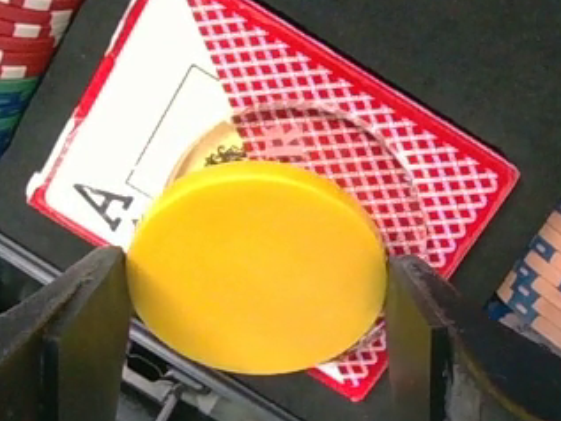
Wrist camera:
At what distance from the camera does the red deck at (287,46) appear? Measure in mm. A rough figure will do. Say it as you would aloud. One hundred sixty millimetres.
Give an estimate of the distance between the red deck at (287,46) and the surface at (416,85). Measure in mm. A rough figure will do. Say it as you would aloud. Thirty millimetres.
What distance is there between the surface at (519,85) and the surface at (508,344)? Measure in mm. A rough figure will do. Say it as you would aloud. Eighty-seven millimetres.
